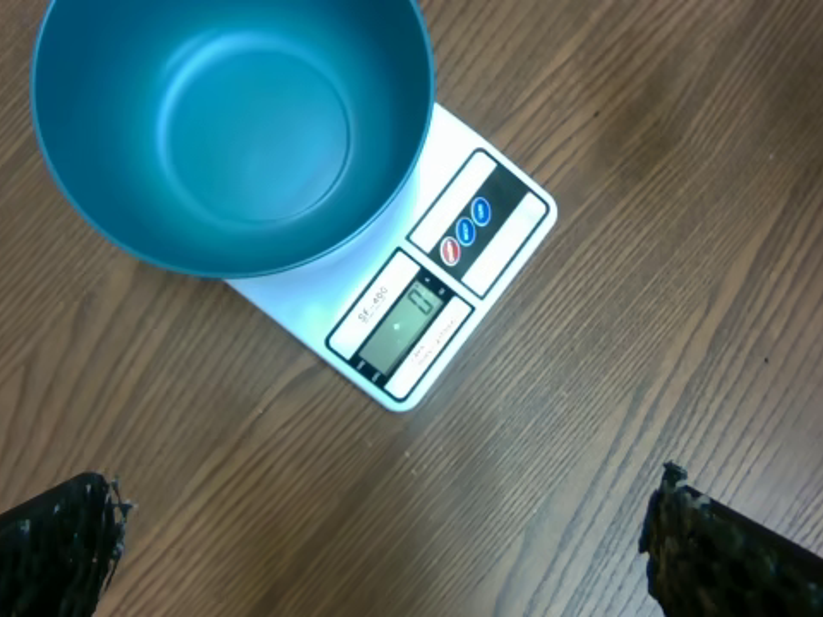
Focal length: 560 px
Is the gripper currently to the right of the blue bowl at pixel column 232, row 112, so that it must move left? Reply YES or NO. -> YES.
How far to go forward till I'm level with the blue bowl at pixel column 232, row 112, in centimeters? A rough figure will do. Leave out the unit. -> 24
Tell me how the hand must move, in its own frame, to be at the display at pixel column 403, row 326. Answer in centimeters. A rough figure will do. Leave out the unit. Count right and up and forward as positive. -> [1, -7, 20]
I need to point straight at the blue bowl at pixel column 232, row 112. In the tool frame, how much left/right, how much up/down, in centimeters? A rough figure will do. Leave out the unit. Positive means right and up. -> [-8, 4]
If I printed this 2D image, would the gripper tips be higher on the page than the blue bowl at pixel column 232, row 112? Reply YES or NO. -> NO.
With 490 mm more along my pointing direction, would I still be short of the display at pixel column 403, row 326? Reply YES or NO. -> NO.
